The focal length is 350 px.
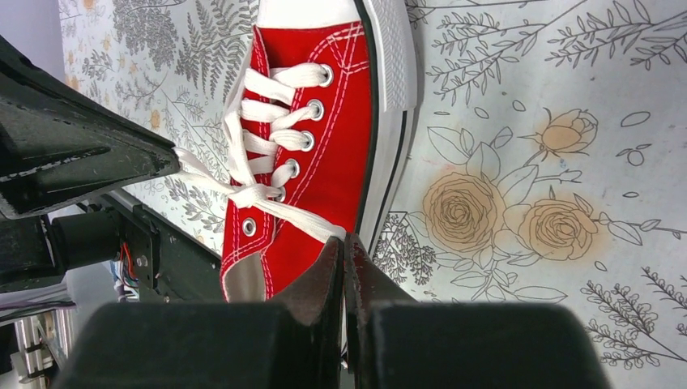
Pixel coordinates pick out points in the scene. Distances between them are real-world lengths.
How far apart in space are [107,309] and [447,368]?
0.109 ft

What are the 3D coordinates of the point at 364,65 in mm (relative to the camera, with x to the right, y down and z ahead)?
(8, -58, 152)

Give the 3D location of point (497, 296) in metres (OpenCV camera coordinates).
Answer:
(0.071, 0.046, 0.164)

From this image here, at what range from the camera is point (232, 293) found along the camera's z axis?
0.197 meters

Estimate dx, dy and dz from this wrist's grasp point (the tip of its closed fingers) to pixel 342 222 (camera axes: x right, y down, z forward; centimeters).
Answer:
(-0.1, -0.6, 2.9)

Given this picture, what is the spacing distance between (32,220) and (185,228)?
0.538 ft

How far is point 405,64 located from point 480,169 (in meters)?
0.059

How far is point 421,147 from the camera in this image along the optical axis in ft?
0.582

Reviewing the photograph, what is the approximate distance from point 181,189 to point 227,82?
0.126 metres

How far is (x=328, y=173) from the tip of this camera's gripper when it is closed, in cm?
3.9

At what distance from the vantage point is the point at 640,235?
0.420 feet

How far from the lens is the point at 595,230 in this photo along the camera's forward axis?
137 millimetres

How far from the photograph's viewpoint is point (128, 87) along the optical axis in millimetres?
382

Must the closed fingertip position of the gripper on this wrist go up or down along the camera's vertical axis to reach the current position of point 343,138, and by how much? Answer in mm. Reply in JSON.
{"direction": "up", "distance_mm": 46}

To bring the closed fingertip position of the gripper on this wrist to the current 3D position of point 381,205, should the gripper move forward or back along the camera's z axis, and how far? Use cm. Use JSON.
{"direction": "forward", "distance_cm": 3.2}

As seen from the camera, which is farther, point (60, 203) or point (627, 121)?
point (60, 203)

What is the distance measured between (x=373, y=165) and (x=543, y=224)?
0.078 m

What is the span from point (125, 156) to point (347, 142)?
0.125 meters

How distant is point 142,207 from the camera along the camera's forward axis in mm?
414

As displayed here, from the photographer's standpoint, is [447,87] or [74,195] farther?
[74,195]

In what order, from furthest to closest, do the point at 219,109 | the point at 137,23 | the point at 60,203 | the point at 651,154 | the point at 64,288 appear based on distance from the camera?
the point at 64,288 > the point at 137,23 > the point at 219,109 > the point at 60,203 > the point at 651,154

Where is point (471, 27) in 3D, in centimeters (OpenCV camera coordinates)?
(5.5, -7.6, 15.4)

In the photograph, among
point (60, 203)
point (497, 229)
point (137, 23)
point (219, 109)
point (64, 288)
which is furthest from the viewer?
point (64, 288)

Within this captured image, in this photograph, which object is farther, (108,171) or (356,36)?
(108,171)

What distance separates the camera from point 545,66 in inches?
5.47

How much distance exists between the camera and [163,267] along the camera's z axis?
38.8 centimetres

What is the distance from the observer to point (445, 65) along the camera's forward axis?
6.45 inches
